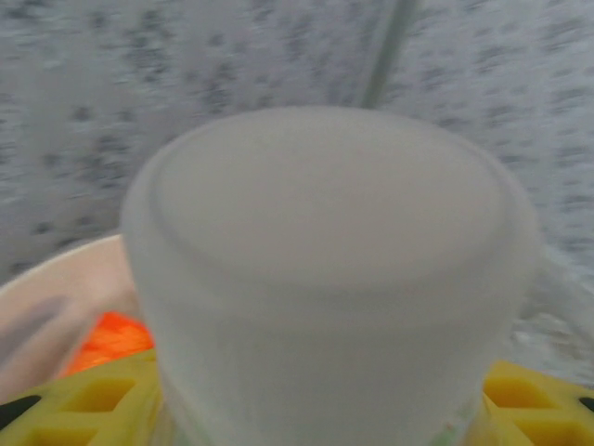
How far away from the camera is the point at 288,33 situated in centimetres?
35.2

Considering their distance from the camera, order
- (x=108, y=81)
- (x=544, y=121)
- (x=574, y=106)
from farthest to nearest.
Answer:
(x=544, y=121) > (x=574, y=106) > (x=108, y=81)

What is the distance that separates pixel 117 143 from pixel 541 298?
0.640 metres

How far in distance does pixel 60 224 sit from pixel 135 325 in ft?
0.305

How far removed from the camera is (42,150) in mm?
215

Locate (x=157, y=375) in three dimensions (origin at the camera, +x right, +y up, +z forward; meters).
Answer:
(-0.028, -0.030, 0.070)

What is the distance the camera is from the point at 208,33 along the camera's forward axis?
0.881ft

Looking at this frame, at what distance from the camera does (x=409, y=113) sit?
64.9cm

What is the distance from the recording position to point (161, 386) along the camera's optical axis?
0.219ft

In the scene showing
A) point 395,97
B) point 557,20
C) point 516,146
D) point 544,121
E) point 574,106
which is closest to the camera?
point 557,20

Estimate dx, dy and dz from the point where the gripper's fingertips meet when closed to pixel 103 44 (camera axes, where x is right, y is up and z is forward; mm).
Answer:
(-115, 138, 115)

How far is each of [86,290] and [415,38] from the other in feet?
1.823

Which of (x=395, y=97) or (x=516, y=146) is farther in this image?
(x=395, y=97)

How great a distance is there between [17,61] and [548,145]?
0.624m

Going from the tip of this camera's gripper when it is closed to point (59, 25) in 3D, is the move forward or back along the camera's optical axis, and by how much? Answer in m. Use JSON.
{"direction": "forward", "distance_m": 0.091}

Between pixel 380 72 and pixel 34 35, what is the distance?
53.2cm

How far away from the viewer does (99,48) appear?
207mm

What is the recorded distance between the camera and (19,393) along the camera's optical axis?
240 mm

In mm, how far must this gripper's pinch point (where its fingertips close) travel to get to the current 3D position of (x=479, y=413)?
44

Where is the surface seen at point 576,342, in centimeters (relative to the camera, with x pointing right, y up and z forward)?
(42.2, -18.2, 55.2)

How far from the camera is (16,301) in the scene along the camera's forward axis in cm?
20.8

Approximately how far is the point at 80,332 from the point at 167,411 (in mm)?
246

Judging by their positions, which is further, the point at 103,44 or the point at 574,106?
the point at 574,106

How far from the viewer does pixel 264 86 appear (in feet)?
1.234

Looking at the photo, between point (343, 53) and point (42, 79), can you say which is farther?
point (343, 53)

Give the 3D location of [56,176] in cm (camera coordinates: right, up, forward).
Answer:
(-15.9, 3.1, 23.4)

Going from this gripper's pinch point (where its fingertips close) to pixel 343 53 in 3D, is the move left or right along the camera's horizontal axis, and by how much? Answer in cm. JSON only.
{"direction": "right", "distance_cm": 5.6}
